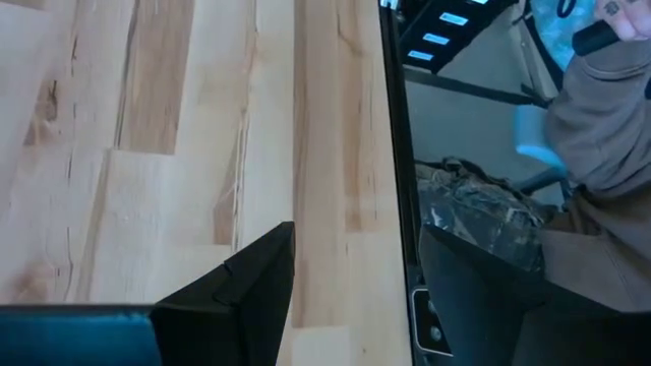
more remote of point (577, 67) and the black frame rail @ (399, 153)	Point (577, 67)
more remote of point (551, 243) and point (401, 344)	Point (551, 243)
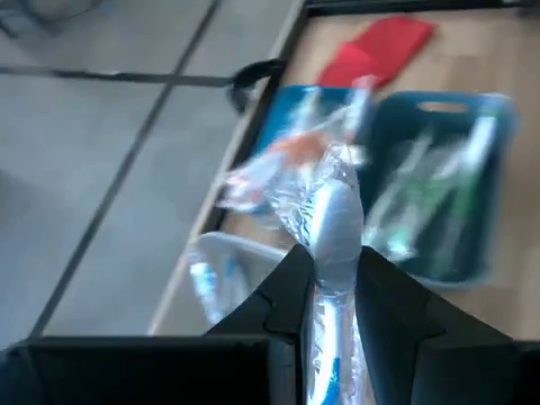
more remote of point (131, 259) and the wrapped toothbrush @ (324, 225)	Point (131, 259)
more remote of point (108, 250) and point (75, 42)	Point (75, 42)
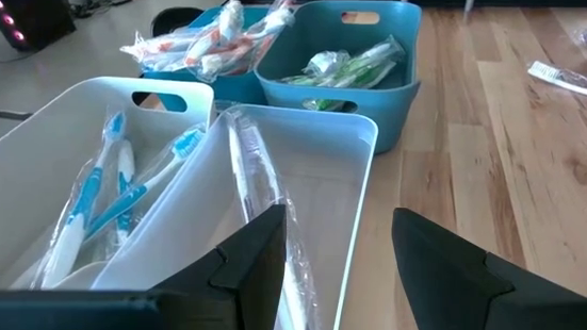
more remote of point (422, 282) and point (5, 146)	Point (5, 146)
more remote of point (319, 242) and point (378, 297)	Point (319, 242)
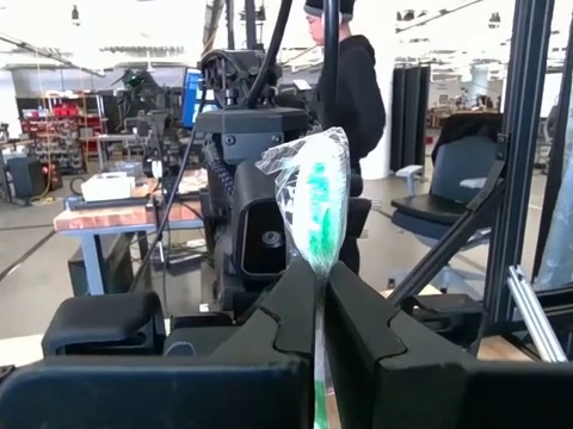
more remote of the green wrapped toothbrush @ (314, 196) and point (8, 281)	Point (8, 281)
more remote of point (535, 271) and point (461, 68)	Point (461, 68)
